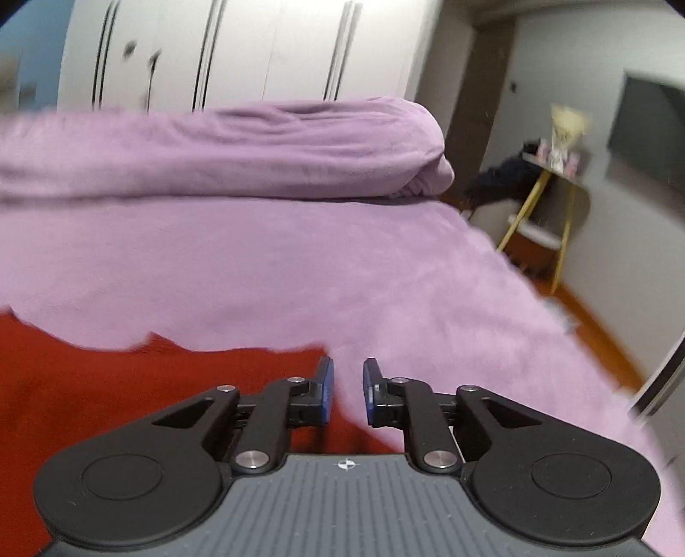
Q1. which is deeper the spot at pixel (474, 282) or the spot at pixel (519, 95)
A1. the spot at pixel (519, 95)

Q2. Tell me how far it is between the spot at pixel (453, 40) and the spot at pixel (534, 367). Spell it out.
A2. three hundred ninety-one centimetres

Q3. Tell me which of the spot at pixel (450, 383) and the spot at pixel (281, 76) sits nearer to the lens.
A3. the spot at pixel (450, 383)

